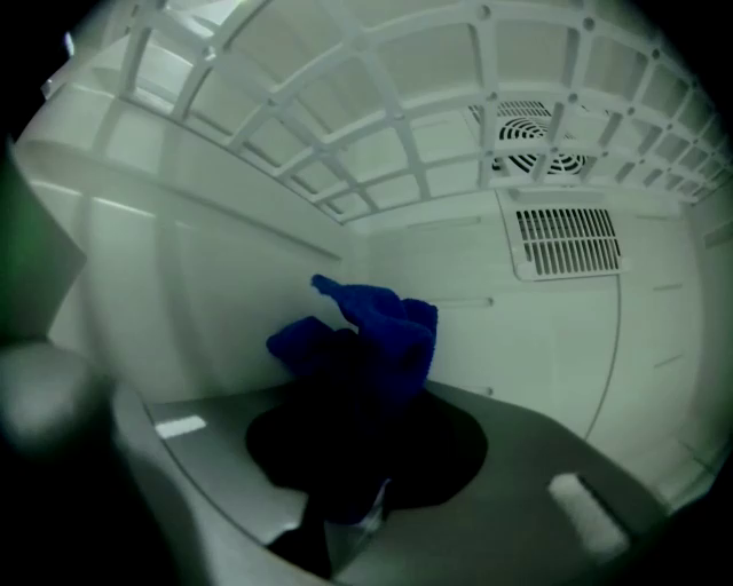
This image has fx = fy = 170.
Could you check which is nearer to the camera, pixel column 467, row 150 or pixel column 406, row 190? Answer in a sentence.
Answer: In this photo, of pixel column 467, row 150 and pixel column 406, row 190, the one closer to the camera is pixel column 467, row 150.
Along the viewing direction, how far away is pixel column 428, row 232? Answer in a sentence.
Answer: Looking through the camera, pixel column 428, row 232 is about 122 millimetres away.
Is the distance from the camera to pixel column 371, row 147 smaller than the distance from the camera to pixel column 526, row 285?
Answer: no
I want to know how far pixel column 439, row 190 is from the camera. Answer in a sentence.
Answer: The depth of pixel column 439, row 190 is 94 millimetres.
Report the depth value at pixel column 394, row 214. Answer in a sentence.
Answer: Looking through the camera, pixel column 394, row 214 is about 136 millimetres away.
